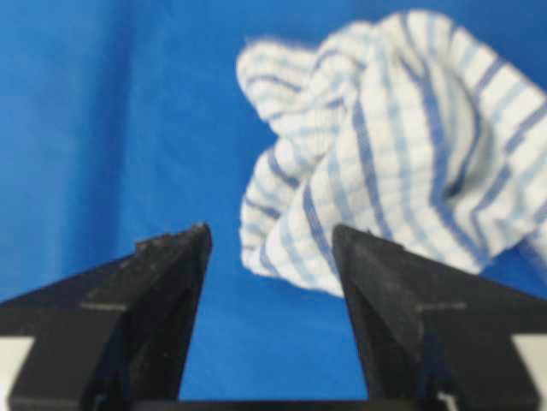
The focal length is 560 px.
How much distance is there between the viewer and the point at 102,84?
0.310 meters

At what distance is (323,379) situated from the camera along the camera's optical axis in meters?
0.259

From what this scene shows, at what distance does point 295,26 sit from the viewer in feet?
1.058

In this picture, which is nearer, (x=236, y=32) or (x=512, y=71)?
(x=512, y=71)

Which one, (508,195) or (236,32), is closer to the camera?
(508,195)

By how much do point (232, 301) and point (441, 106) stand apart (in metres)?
0.131

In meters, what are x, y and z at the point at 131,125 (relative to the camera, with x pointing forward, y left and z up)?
(0.301, 0.075, 0.048)

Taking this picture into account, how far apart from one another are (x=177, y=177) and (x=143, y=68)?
70 millimetres

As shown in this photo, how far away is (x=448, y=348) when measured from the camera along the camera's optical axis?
0.240 feet

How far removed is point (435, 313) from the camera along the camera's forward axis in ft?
0.265

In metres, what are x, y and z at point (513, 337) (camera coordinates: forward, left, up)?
(0.074, -0.033, -0.017)

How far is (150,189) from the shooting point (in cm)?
28.9

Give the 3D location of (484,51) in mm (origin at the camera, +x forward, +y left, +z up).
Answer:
(237, -92, 69)

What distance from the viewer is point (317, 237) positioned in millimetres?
245

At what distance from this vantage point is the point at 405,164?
0.232 metres

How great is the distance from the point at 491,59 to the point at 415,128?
47 millimetres

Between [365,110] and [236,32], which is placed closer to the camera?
[365,110]

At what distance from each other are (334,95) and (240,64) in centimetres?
6.9

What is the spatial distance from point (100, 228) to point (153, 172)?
3.9cm

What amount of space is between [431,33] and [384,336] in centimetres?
16.8

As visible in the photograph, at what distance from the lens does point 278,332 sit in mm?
266
